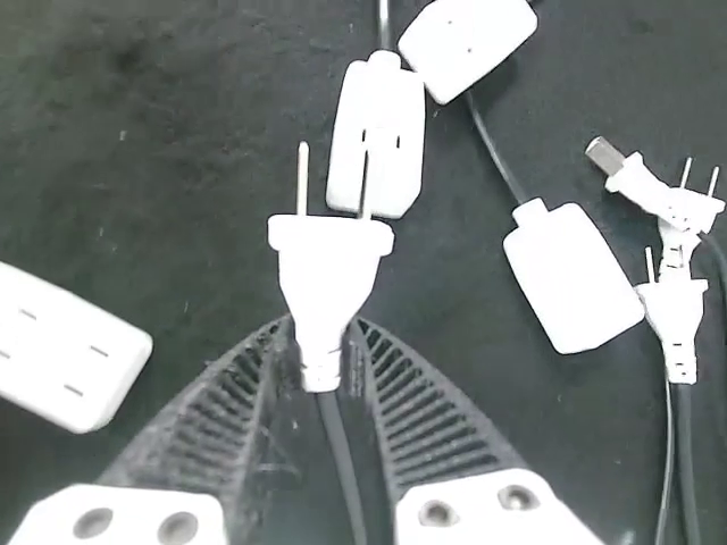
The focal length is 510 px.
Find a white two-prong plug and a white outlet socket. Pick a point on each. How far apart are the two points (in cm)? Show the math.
White two-prong plug: pixel (328, 267), depth ≈ 11.2 cm
White outlet socket: pixel (375, 135), depth ≈ 17.4 cm
Difference across the image ≈ 4.6 cm
Depth difference = 17.4 - 11.2 = 6.2 cm
Distance = √(difference across the image² + depth difference²) = √(4.6² + 6.2²) = 7.7 cm
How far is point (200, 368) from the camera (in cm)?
16.8
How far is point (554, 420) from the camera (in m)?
0.191
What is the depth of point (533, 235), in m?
0.188
